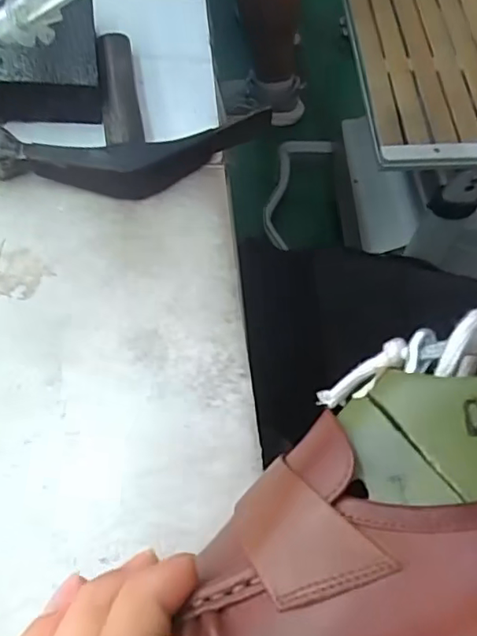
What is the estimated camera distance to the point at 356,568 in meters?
0.154

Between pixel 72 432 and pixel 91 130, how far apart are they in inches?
7.69

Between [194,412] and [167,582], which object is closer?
[167,582]

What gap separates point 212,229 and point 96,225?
6.7 centimetres

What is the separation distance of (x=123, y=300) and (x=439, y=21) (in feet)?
2.588

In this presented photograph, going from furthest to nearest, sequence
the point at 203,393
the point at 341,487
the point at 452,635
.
the point at 203,393
the point at 341,487
the point at 452,635

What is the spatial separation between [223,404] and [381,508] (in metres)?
0.117

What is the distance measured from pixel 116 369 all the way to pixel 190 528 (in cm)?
8.1

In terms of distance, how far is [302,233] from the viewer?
125.7 centimetres

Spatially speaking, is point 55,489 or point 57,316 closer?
point 55,489

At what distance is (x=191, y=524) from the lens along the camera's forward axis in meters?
0.248

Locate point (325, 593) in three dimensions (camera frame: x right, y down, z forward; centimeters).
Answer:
(2.2, 7.2, 15.2)

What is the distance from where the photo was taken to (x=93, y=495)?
0.810 feet

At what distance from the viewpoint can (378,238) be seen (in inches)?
39.01

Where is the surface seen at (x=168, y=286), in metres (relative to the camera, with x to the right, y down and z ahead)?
(-0.038, -0.017, 0.294)

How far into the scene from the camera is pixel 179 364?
0.276 metres

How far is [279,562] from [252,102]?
132.0 cm

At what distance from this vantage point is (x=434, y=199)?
31.20 inches

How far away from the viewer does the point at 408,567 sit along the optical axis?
153 millimetres

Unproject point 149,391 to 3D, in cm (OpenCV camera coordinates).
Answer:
(-4.4, 3.6, 26.9)

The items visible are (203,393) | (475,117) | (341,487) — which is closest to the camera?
(341,487)

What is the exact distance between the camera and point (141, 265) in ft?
0.982

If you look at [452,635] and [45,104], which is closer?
[452,635]
